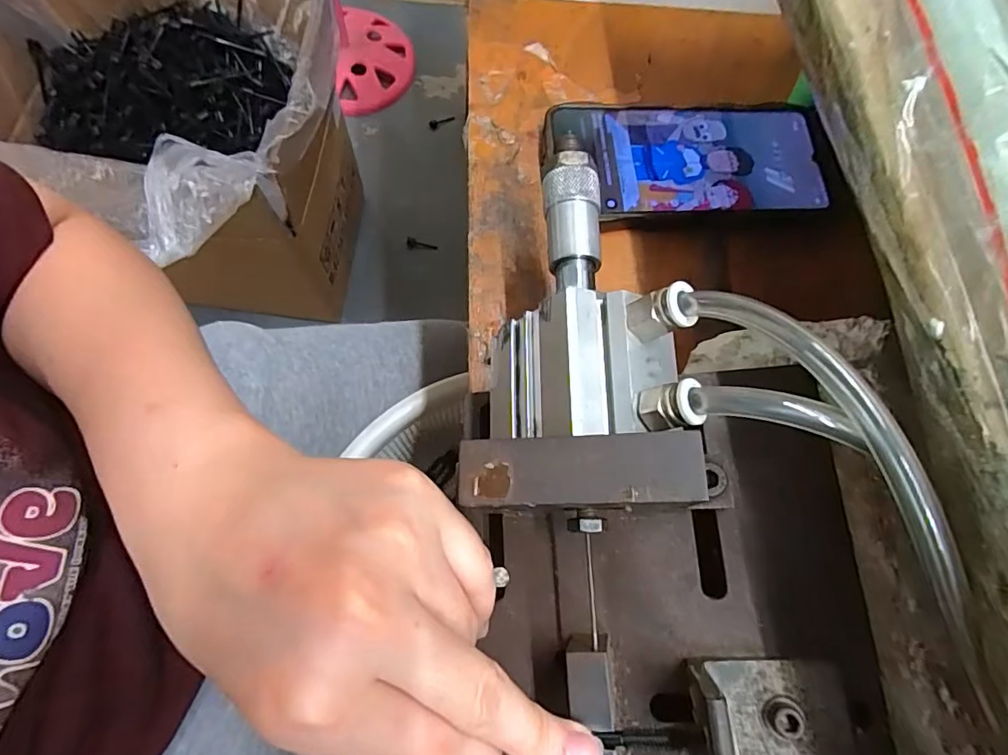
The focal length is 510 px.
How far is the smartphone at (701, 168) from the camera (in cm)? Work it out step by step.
Edge pixels: (541, 160), (820, 160)
Physical size parallel to the image plane ≈ 16.1 cm
Apparent size = 820 − 541 = 279 px
Depth = focal length × physical size / apparent size = 510 × 16.1 / 279 = 29.4 cm
